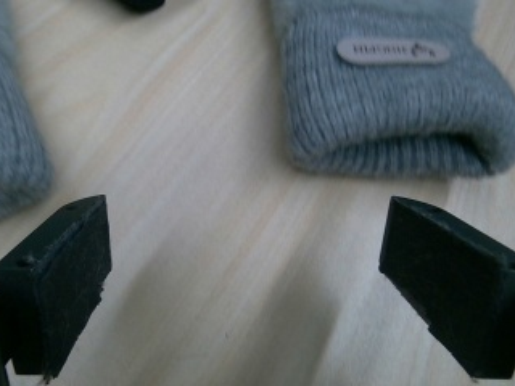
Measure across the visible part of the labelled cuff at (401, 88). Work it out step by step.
True size ≈ 7.5 cm
Edges: (284, 88), (510, 88)
Size in pixels = 510 - 284 = 226 px
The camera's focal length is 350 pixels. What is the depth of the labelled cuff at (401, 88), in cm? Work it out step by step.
Distance = focal length × true size / size in pixels = 350 × 7.5 / 226 = 11.6 cm
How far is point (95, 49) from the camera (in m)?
0.16
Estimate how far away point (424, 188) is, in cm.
14.0
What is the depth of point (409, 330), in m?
0.12
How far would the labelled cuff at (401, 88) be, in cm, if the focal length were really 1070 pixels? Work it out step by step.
Distance = focal length × true size / size in pixels = 1070 × 7.5 / 226 = 35.5 cm
